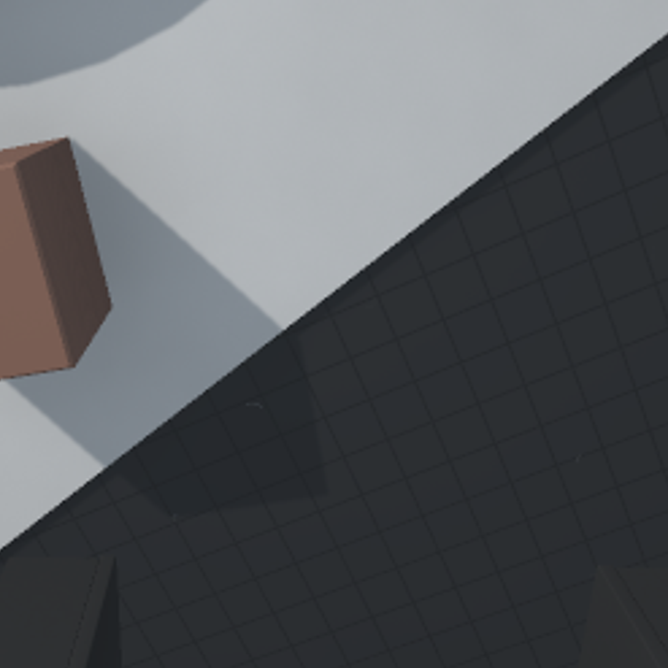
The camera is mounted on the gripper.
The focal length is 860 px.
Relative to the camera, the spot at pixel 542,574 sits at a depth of 27.0cm.
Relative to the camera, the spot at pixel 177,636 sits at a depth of 27.2cm.
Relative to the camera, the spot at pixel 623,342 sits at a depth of 24.6cm.
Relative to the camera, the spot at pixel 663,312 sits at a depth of 24.4cm.
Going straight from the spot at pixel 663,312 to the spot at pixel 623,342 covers 1.3cm.
